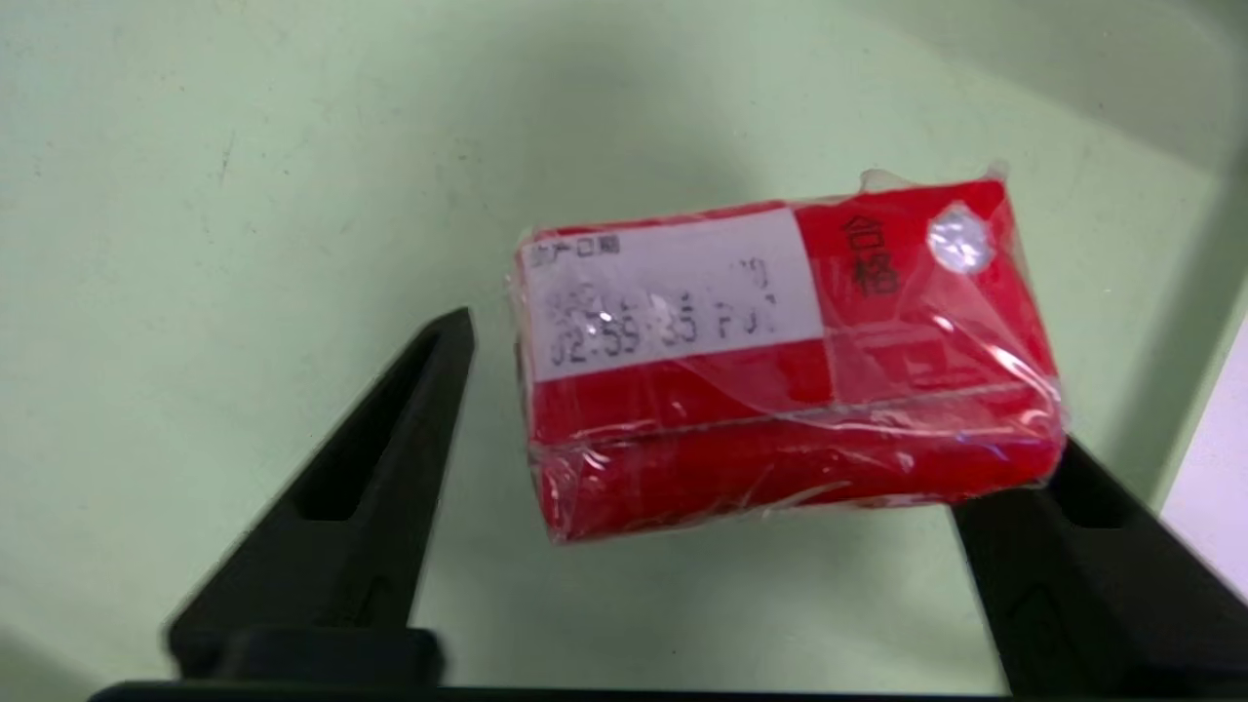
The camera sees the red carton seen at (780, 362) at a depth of 0.053m.
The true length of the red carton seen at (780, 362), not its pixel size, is 0.046m.
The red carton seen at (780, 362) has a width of 0.028m.
